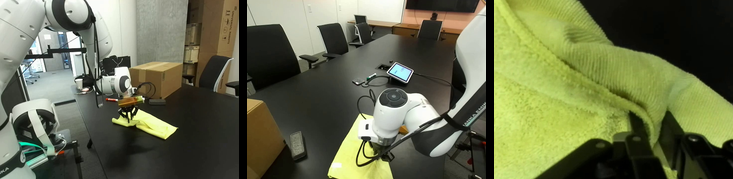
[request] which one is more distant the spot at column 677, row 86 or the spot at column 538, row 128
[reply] For the spot at column 677, row 86 versus the spot at column 538, row 128, the deeper object is the spot at column 538, row 128.
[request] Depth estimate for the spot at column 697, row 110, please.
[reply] The image puts the spot at column 697, row 110 at a depth of 16.4 centimetres.
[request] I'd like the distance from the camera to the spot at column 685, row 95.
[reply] As far as I can tell, the spot at column 685, row 95 is 16.3 centimetres from the camera.
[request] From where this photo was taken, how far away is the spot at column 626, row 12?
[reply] The image puts the spot at column 626, row 12 at a depth of 16.6 centimetres.
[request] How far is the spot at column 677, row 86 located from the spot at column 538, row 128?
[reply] distance from the spot at column 677, row 86 to the spot at column 538, row 128 is roughly 10.2 centimetres
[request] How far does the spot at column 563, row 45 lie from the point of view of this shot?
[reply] Along the camera's viewing axis, the spot at column 563, row 45 is 14.5 centimetres out.
